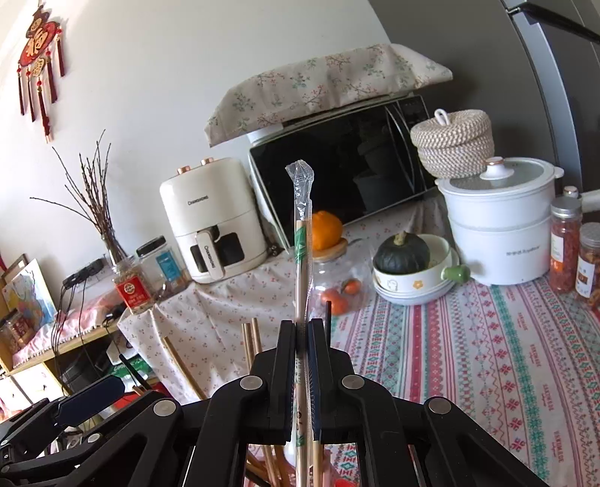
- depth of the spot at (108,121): 748 millimetres
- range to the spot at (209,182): 631 millimetres
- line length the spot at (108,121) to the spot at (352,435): 1124 millimetres
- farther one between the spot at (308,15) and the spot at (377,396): the spot at (308,15)
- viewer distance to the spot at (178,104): 786 millimetres
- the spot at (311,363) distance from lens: 92 millimetres
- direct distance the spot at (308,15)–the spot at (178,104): 578 millimetres
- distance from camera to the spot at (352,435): 65 millimetres
